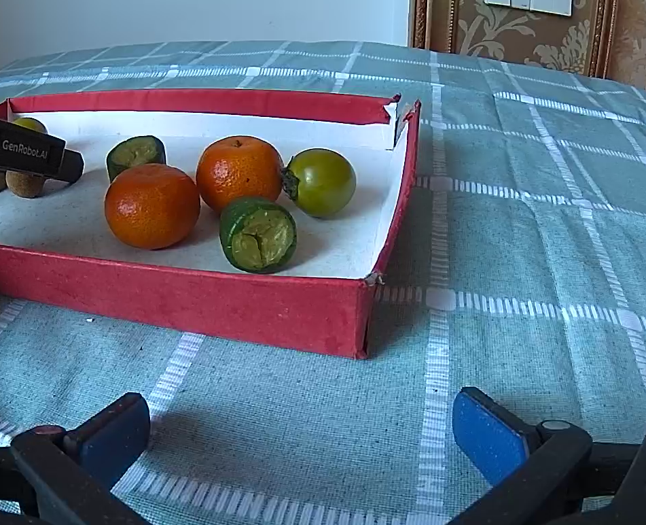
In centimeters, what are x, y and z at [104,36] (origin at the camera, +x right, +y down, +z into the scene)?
(-38.7, -41.0, 79.1)

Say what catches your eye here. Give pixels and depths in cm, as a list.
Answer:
- teal checked bedspread [613, 206]: 27.4 cm

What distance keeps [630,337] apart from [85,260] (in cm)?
21.6

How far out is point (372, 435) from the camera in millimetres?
148

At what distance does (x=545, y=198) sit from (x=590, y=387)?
0.144m

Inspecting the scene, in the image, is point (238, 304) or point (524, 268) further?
point (524, 268)

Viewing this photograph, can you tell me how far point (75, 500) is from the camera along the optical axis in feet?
0.206

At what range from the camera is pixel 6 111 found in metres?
0.338

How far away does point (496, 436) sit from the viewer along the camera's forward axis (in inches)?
4.13

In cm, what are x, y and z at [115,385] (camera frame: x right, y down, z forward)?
(-7.2, 4.2, 16.2)

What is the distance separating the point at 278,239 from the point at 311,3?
28.86 inches

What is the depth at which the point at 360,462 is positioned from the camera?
140 mm

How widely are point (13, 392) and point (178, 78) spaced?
0.395 m

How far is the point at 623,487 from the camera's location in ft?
0.210

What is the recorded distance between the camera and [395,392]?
0.536 ft

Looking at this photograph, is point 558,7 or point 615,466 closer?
point 615,466

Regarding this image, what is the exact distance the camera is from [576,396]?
0.159m

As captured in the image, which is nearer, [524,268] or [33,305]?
[33,305]
